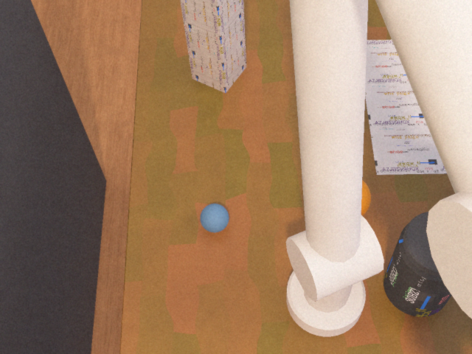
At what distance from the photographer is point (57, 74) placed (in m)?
1.553

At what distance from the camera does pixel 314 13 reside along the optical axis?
447 millimetres

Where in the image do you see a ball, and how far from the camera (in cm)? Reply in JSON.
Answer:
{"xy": [214, 217], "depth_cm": 86.0}

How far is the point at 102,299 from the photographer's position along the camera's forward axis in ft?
5.875

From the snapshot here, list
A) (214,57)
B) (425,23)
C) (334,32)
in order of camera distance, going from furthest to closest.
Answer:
(214,57)
(334,32)
(425,23)

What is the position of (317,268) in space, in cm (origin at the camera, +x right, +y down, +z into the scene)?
(9.1, 10.1, 66.2)

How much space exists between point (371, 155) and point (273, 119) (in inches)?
6.83

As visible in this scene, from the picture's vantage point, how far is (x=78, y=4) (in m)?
2.528

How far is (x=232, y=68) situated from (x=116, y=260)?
3.336 feet

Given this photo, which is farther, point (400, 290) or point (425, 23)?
point (400, 290)

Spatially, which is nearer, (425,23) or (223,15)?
(425,23)

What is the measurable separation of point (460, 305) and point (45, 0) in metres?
2.541

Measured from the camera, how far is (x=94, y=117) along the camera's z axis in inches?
85.93

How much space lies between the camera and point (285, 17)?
1.141 m

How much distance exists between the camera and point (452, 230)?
32.6cm

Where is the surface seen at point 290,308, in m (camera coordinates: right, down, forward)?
(0.073, 0.177, 0.800)

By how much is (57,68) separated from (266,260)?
3.123 ft

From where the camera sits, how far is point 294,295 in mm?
795
